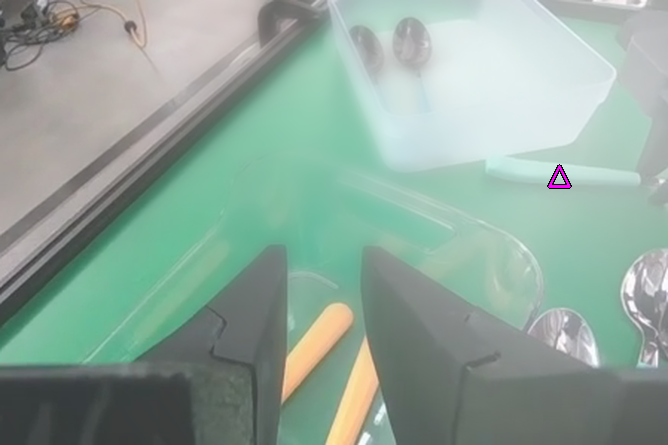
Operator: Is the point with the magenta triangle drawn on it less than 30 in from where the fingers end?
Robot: yes
